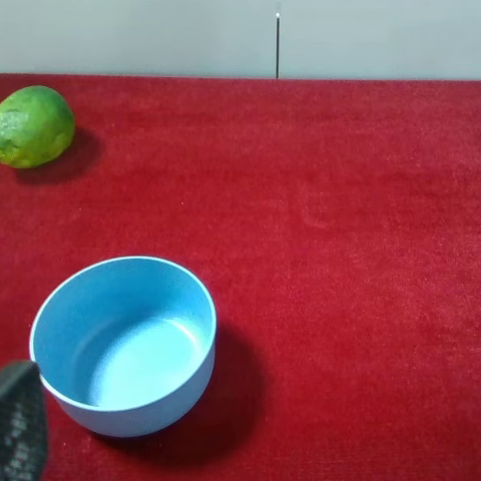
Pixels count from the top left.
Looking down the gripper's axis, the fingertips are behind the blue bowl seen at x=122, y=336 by 28 cm.
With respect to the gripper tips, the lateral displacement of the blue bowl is 10 cm to the left.
